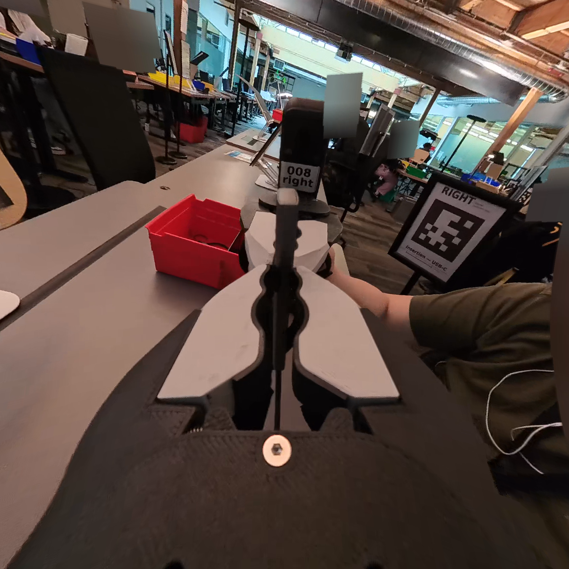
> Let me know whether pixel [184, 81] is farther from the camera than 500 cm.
Nope.
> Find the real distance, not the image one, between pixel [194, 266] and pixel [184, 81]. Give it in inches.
179 in.
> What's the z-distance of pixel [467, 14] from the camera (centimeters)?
412 cm.
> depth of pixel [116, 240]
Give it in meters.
0.53 m.
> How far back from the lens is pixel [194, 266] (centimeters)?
47 cm.
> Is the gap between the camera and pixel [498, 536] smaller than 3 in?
Yep.
